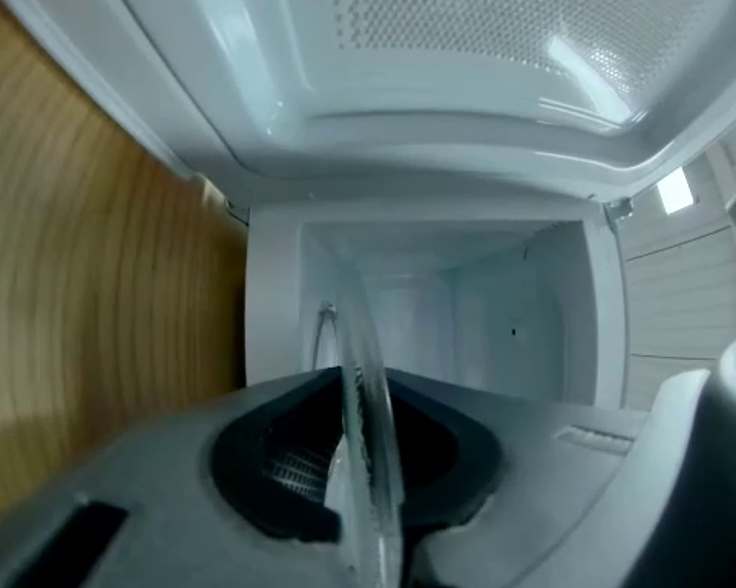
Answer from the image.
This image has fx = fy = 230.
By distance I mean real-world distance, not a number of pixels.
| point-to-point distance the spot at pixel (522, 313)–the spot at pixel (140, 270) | 23.7 centimetres. |
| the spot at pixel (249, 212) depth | 10.5 centimetres. |
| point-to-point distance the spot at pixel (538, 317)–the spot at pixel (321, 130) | 18.1 centimetres. |
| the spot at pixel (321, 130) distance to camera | 6.4 centimetres. |
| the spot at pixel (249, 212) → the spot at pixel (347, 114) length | 7.2 centimetres. |
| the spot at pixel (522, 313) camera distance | 17.1 centimetres. |
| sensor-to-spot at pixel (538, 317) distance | 15.3 centimetres. |
